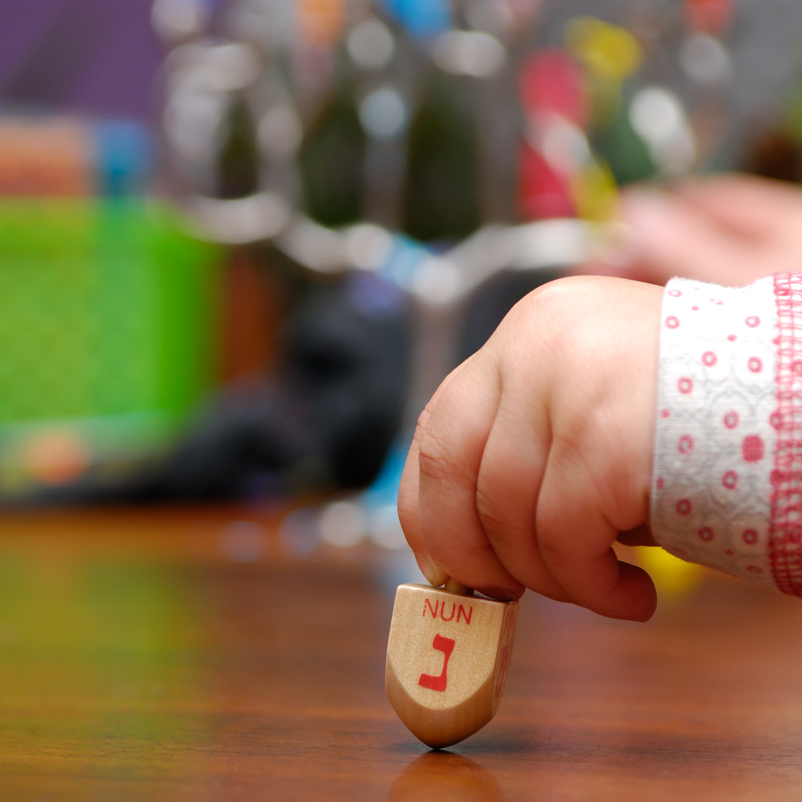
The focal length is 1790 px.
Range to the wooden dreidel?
0.33 m
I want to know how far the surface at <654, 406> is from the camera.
0.32 m
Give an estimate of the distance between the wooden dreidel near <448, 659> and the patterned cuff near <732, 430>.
0.07 m
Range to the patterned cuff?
0.32 m
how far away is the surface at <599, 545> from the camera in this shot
0.32 m
